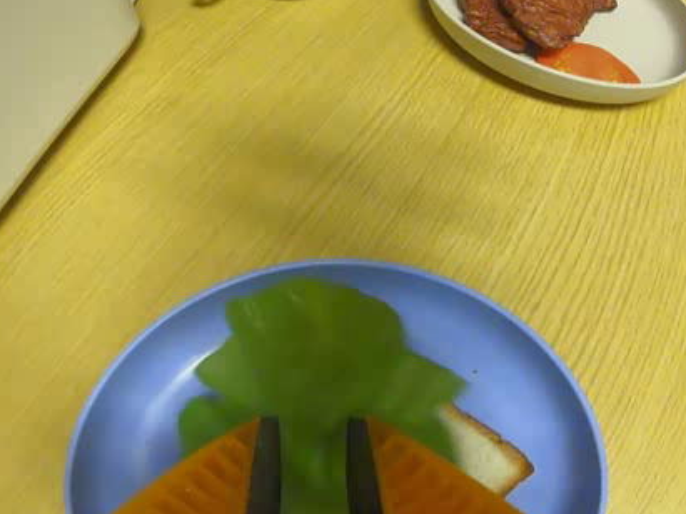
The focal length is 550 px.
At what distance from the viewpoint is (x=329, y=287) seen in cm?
20.7

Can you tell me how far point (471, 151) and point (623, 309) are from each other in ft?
0.398

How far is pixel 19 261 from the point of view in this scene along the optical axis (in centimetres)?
25.5

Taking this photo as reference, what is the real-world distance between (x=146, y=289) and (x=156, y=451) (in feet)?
0.292

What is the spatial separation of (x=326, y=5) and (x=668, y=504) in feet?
1.304

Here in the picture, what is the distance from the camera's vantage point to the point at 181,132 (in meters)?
0.293

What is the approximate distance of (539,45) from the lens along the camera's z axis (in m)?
0.296

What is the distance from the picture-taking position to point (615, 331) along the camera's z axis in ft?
0.739

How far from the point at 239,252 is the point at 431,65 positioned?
0.581ft

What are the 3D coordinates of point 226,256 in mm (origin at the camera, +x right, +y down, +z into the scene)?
(-55, 0, 252)

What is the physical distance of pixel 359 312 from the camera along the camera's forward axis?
0.200 m

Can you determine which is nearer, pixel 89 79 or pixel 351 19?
pixel 89 79

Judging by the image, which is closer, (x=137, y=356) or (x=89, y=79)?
(x=137, y=356)

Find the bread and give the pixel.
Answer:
(486, 449)

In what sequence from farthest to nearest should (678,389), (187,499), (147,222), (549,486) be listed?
(147,222)
(678,389)
(549,486)
(187,499)

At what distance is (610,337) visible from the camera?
0.224 meters

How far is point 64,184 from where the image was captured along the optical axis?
0.915 ft

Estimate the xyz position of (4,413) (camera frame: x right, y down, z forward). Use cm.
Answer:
(-15.8, 8.9, 21.4)
